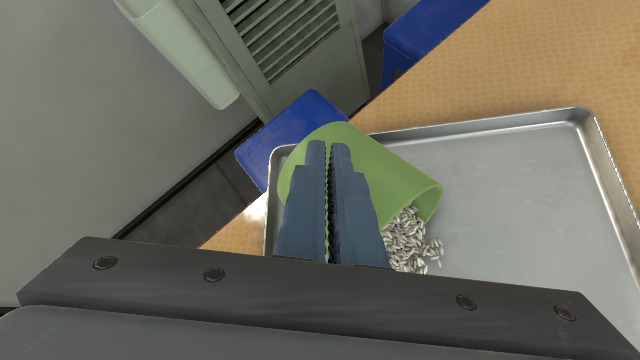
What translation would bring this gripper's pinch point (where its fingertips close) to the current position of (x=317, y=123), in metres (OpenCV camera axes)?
(-0.010, -0.116, 0.514)

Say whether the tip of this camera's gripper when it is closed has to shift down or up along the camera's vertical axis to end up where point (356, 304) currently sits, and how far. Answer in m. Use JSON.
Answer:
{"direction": "down", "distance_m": 0.041}

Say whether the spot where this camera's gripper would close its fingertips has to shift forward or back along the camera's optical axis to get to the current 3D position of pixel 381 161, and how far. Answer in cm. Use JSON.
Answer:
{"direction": "forward", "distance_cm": 3.1}

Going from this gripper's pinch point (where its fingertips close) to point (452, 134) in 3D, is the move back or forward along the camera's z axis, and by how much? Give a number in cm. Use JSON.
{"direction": "forward", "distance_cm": 12.5}

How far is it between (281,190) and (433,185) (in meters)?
0.125

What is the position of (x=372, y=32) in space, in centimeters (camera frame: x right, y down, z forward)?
(23.2, -65.3, 138.6)

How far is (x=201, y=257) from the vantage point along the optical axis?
0.075 m

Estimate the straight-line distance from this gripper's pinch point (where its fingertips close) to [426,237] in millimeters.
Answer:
153

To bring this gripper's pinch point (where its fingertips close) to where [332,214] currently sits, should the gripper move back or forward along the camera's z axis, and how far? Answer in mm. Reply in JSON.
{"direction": "back", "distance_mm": 73}

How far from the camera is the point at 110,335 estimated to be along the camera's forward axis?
0.054 meters

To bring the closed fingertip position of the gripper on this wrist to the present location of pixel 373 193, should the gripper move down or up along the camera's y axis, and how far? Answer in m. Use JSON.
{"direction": "down", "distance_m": 0.024}

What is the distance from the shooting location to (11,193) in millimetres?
925

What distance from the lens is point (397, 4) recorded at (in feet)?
4.095

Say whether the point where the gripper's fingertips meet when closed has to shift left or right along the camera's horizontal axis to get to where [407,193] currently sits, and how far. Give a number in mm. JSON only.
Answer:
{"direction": "right", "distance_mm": 56}

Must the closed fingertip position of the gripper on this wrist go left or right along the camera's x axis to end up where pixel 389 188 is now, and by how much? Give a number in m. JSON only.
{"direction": "right", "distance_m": 0.045}

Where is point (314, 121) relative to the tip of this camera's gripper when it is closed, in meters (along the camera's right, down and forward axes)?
(-0.017, -0.121, 0.518)

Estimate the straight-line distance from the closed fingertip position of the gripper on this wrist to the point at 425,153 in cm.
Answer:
16.8

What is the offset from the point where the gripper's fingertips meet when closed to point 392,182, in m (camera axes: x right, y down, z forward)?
(0.047, 0.016, 0.015)

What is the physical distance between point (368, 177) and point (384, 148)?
0.145ft

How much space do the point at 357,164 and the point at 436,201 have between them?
0.089 metres
